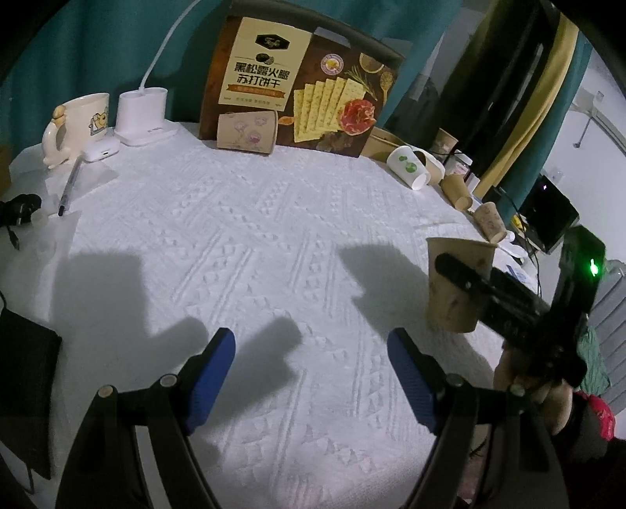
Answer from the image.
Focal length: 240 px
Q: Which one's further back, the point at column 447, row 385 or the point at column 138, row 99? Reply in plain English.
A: My answer is the point at column 138, row 99.
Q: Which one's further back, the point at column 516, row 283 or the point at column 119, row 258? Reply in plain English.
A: My answer is the point at column 516, row 283.
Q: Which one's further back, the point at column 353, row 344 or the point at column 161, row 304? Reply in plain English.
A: My answer is the point at column 353, row 344.
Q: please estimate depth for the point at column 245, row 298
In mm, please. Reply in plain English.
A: It's about 174 millimetres away.
